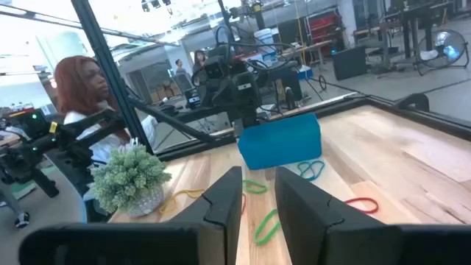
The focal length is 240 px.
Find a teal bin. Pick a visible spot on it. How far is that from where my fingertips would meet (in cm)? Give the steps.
Where the fingertips would meet: at (260, 174), depth: about 10.9 cm
Teal bin: at (278, 143), depth: about 51.0 cm
Forward = object depth - fingertip depth = 51.0 - 10.9 = 40.1 cm
Right of the fingertips: about 7.8 cm
Down from the fingertips: about 0.1 cm
Distance = sqrt(forward^2 + right^2 + down^2) = sqrt(40.1^2 + 7.8^2 + 0.1^2) = 40.9 cm
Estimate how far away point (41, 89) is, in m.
3.495
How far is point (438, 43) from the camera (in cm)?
365.2
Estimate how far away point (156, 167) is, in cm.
48.1
